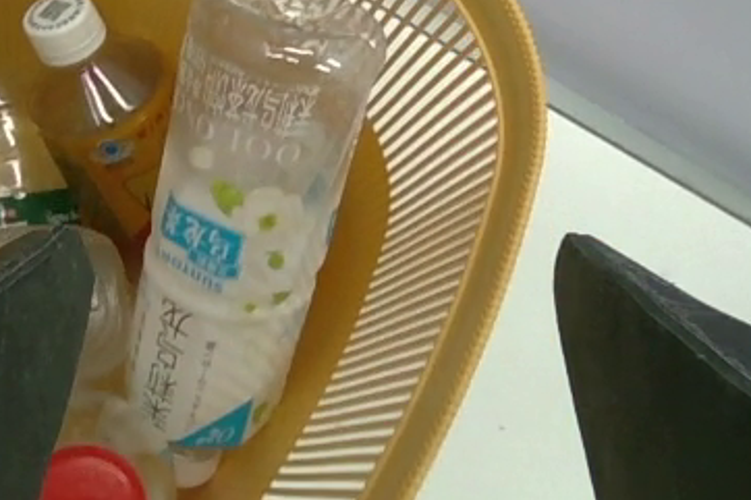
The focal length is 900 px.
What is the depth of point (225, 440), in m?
0.31
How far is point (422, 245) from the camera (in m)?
0.34
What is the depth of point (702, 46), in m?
0.61
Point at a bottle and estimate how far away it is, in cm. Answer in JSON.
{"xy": [287, 46], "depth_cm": 26.7}
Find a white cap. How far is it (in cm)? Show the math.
Position in the image: (61, 23)
Endpoints: (34, 44), (97, 8)
Apparent span = √((97 - 34)² + (44 - 8)²) = 73 px
Actual span ≈ 3.0 cm
Depth = focal length · actual span / apparent span = 900 · 3.0 / 73 = 37.0 cm
